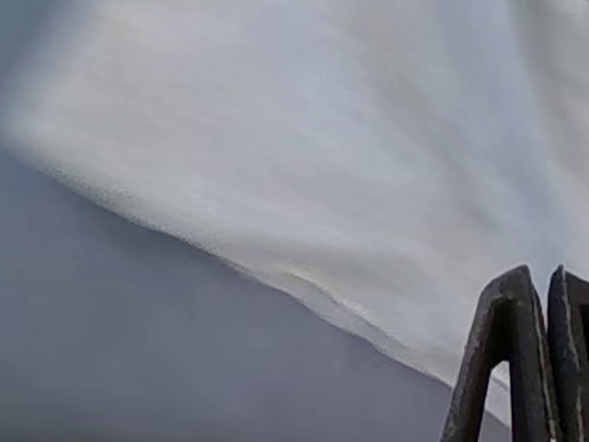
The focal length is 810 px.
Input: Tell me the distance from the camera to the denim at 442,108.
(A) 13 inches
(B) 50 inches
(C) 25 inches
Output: A
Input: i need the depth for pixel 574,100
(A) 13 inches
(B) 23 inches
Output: A
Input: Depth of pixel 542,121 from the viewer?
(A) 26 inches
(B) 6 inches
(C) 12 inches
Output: C
